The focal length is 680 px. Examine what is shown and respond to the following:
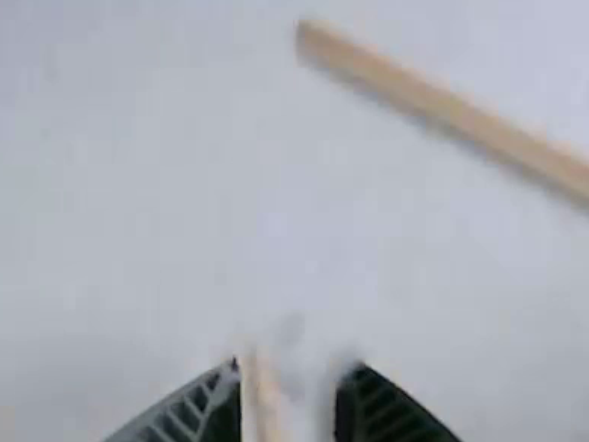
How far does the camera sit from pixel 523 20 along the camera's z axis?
0.24 m

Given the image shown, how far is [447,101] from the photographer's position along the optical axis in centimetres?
23.5

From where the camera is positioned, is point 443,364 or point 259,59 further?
point 259,59

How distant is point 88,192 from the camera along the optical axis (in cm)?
23.5

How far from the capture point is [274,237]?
0.730ft

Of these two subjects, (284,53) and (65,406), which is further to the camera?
(284,53)

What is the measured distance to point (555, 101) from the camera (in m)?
0.23

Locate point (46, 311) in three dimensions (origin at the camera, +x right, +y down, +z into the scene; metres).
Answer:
(-0.081, 0.030, 0.220)

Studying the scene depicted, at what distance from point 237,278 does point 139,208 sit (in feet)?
0.14

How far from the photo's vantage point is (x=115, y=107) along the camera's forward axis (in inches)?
9.68

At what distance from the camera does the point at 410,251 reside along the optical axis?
0.22 m

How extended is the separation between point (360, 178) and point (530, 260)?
2.35 inches

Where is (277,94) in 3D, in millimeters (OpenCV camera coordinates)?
(-6, -44, 242)

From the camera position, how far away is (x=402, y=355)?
205 mm

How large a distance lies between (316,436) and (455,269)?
2.65 inches

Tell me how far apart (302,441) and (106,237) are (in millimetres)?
94

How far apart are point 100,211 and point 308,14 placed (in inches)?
4.04

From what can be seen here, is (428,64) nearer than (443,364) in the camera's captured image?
No

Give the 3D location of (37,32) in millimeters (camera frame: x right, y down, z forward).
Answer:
(-97, -71, 260)

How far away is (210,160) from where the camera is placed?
0.23 m

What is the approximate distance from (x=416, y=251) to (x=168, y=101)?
0.10 meters
